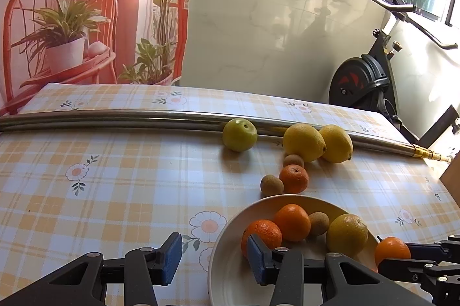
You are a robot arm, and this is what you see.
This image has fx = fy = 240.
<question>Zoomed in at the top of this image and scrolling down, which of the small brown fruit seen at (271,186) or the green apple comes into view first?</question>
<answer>the green apple</answer>
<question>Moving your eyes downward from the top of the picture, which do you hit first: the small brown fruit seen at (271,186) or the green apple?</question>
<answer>the green apple</answer>
